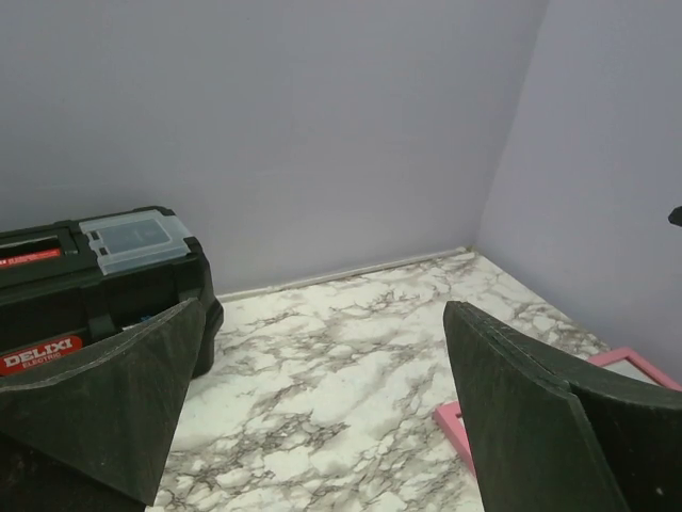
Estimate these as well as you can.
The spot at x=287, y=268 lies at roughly 84 centimetres from the camera.
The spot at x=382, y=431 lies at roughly 58 centimetres from the camera.
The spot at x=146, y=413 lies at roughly 11 centimetres from the camera.
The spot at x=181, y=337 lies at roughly 13 centimetres from the camera.
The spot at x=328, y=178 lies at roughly 78 centimetres from the camera.
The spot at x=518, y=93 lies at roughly 90 centimetres from the camera.
